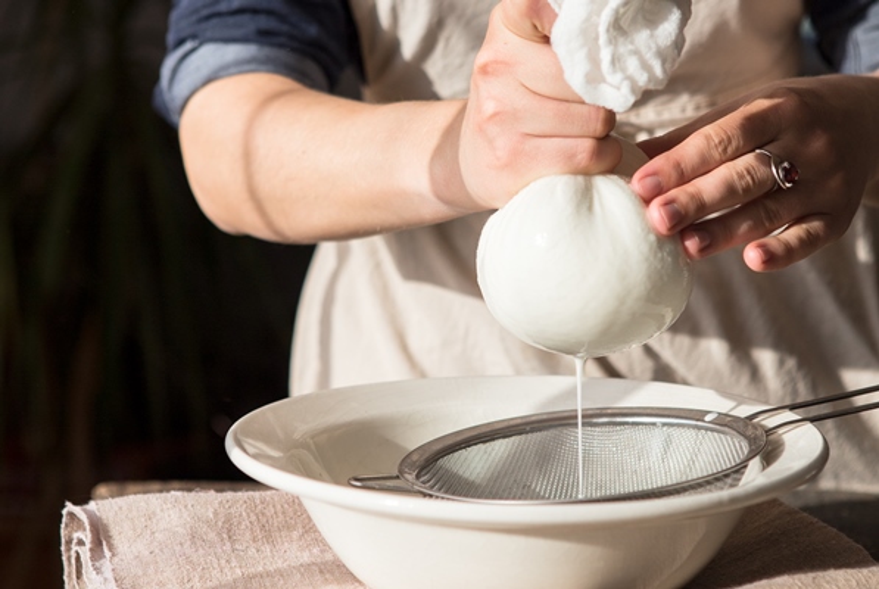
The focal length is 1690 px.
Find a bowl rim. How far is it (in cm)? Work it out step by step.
Position in the image: (526, 513)
Endpoints: (234, 464), (817, 473)
Span in pixels = √((817 − 234)² + (473 − 464)²) = 583 px
True span ≈ 27.1 cm
Depth = focal length × true span / span in pixels = 1690 × 27.1 / 583 = 78.6 cm
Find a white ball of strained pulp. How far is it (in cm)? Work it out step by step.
Position in the image: (580, 267)
Endpoints: (480, 239), (688, 298)
Span in pixels = √((688 − 480)² + (298 − 239)²) = 216 px
True span ≈ 11.0 cm
Depth = focal length × true span / span in pixels = 1690 × 11.0 / 216 = 86.1 cm
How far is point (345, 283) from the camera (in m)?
1.306
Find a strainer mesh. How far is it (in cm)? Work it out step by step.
Position in the image: (601, 463)
Endpoints: (418, 474), (745, 451)
Span in pixels = √((745 − 418)² + (474 − 451)²) = 328 px
True span ≈ 18.6 cm
Depth = focal length × true span / span in pixels = 1690 × 18.6 / 328 = 95.8 cm
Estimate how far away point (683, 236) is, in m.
0.883
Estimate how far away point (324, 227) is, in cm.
113.7
